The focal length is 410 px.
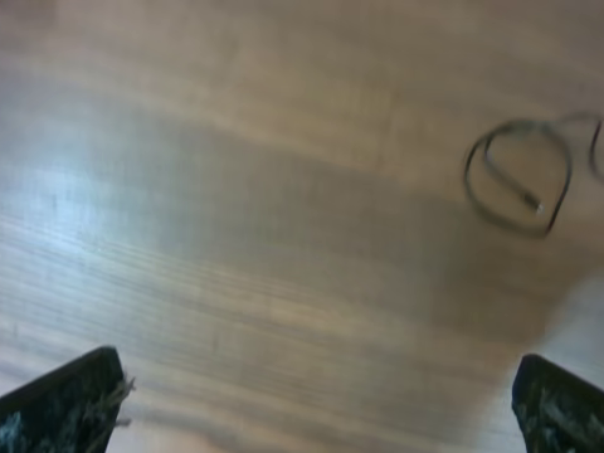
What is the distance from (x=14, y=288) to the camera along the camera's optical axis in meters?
0.31

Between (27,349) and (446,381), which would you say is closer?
(27,349)

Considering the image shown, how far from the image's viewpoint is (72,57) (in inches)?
14.28

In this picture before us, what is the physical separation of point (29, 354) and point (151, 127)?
0.653 feet

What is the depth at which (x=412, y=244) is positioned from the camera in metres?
0.38

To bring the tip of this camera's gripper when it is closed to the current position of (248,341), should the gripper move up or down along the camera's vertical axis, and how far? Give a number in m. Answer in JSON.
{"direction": "down", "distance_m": 0.059}

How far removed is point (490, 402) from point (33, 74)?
488mm

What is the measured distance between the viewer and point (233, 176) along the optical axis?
36.3 centimetres

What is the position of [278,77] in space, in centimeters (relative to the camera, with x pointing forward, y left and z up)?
(39.4, 2.2, 14.3)

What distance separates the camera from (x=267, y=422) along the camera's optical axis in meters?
0.32

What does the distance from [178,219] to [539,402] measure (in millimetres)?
307

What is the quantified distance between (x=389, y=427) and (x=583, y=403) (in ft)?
0.99

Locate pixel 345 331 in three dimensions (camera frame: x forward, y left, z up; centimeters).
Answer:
(34.8, -3.8, -9.0)

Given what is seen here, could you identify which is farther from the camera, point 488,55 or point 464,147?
point 488,55

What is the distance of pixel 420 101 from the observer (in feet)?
1.37

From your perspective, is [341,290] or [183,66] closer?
[341,290]

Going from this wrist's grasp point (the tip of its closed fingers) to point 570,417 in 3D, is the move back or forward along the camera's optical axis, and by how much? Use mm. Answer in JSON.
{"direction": "back", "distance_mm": 23}

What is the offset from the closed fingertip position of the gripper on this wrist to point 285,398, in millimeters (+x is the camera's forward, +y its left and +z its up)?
(233, 18, -104)

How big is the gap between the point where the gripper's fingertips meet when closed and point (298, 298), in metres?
0.26

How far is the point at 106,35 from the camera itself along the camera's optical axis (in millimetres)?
373

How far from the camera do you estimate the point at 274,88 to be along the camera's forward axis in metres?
0.39

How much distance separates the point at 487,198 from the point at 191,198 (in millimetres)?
287

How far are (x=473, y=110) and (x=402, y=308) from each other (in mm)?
230

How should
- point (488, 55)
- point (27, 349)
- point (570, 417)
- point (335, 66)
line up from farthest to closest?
point (488, 55) > point (335, 66) > point (27, 349) > point (570, 417)

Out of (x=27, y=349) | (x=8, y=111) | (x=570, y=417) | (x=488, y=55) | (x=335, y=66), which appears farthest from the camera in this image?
(x=488, y=55)

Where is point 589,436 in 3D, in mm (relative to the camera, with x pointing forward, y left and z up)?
(68, -50, -37)

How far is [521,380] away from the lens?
91 mm
